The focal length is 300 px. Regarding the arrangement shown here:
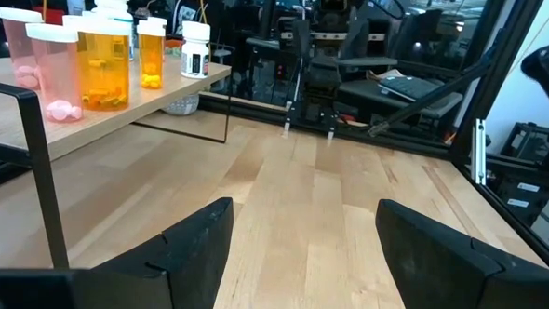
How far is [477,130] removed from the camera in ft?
2.15

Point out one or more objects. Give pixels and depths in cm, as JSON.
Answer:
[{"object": "big orange bottle", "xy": [103, 60], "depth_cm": 23.2}]

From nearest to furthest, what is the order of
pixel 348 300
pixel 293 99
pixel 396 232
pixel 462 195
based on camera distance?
pixel 396 232, pixel 348 300, pixel 462 195, pixel 293 99

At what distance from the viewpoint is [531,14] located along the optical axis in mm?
582

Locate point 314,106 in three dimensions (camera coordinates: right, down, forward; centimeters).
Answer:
(9.6, -11.3, 71.4)

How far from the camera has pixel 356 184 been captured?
0.53 meters

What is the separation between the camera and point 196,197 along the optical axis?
1.374 feet

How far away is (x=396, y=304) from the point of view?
11.80 inches

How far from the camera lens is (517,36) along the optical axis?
60.0cm

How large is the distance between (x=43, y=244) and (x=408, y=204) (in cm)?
49.5

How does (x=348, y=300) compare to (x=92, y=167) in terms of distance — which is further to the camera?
(x=92, y=167)

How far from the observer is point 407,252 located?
8.3 cm

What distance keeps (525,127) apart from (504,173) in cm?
255.9

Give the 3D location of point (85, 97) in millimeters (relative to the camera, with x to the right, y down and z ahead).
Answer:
(-151, -46, 241)

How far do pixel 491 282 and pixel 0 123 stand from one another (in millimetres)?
267

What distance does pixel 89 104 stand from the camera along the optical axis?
9.57 inches

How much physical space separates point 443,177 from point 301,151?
302 millimetres

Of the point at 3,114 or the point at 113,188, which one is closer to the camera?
the point at 3,114
